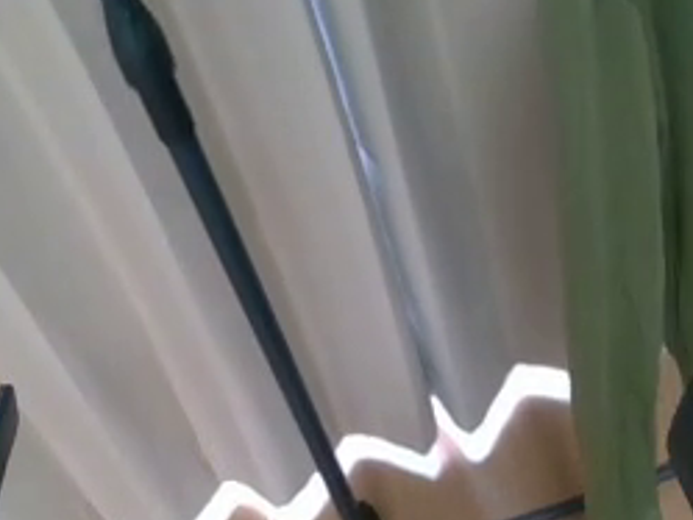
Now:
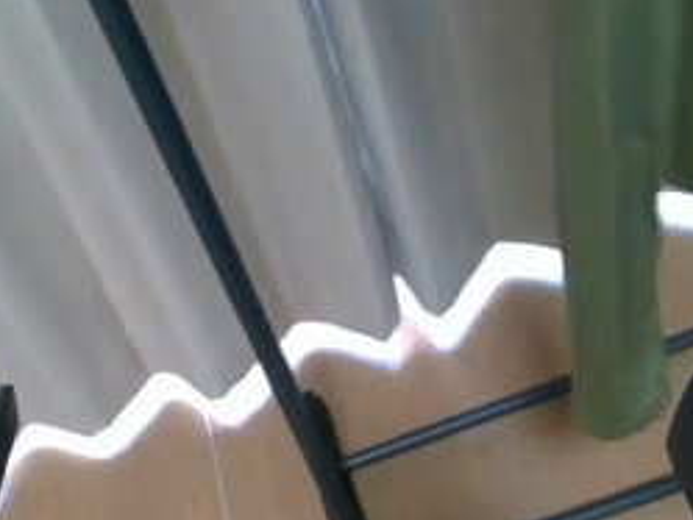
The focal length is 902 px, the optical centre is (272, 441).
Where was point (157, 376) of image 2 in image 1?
[227, 484]
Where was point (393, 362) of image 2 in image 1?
[433, 475]
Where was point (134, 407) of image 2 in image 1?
[209, 512]
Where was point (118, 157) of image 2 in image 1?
[215, 334]
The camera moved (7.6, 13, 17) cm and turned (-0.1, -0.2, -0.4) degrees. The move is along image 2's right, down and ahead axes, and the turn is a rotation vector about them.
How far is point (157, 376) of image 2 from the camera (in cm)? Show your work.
Match in image 1: (227, 484)
Lens distortion: small
Corrected for the turn = (227, 484) rotated by (0.1, 0.2, 0.4) degrees = (230, 482)
Shift in y = 482 - 376 = 106 px
Pixels from centre = 482 - 441 = 41 px
Depth = (focal length * move down - pixels from centre * move ahead) / shift = (902 * 13 - 41 * 17) / 106 = (11726 - 697) / 106 = 11029 / 106 = 104.0 cm
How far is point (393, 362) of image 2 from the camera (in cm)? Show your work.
Match in image 1: (433, 475)
Lens distortion: small
Corrected for the turn = (433, 475) rotated by (0.1, 0.2, 0.4) degrees = (436, 475)
Shift in y = 475 - 362 = 113 px
Pixels from centre = 475 - 441 = 34 px
Depth = (focal length * move down - pixels from centre * move ahead) / shift = (902 * 13 - 34 * 17) / 113 = (11726 - 578) / 113 = 11148 / 113 = 98.7 cm
